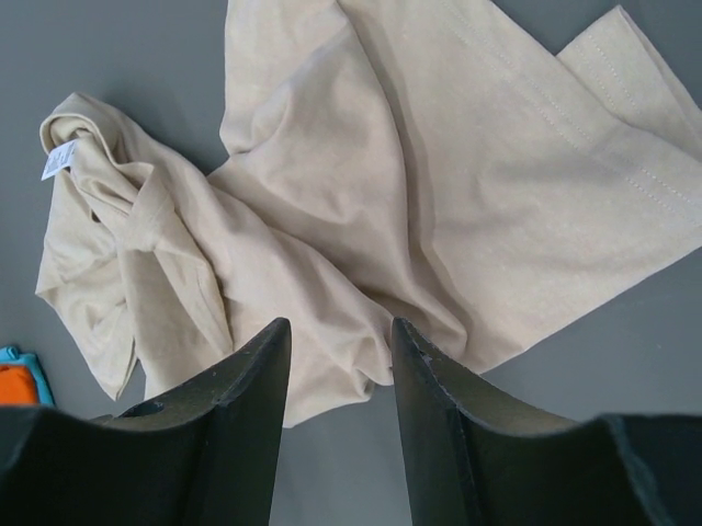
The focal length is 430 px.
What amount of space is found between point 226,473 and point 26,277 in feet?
1.756

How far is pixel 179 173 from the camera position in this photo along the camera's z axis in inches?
12.16

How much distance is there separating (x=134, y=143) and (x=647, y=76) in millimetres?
337

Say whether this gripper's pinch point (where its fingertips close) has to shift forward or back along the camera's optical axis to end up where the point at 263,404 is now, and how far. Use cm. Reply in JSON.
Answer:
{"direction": "back", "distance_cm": 5.1}

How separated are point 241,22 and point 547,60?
7.76 inches

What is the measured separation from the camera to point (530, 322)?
237mm

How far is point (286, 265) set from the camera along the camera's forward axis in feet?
0.869

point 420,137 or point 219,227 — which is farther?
point 219,227

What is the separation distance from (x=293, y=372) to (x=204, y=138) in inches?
7.38

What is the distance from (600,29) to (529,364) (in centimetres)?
17.6

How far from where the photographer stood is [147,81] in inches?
13.41

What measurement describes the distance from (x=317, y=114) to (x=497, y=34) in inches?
4.04

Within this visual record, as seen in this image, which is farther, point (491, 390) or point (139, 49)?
point (139, 49)

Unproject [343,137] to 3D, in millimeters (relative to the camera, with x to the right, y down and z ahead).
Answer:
(-4, -75, 250)

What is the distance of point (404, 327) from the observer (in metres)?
0.132

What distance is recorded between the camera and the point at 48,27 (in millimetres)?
384

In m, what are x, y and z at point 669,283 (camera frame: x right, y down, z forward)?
(0.157, 0.008, 0.210)

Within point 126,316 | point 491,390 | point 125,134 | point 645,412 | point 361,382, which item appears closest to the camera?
point 491,390

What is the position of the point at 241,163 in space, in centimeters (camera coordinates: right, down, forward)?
(-7.0, -6.6, 27.5)

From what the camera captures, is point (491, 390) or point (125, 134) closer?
point (491, 390)

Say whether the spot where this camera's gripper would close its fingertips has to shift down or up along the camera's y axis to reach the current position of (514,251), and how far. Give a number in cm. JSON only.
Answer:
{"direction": "up", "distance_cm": 2.8}

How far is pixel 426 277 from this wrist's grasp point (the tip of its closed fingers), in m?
0.117

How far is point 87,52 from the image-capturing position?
0.366 metres

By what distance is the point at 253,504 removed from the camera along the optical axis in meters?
0.089

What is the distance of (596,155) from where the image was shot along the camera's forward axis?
20.9 centimetres

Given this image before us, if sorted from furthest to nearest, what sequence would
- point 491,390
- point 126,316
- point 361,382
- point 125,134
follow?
1. point 126,316
2. point 125,134
3. point 361,382
4. point 491,390

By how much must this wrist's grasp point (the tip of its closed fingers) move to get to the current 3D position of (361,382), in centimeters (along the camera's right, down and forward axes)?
(1.0, 5.4, 12.6)
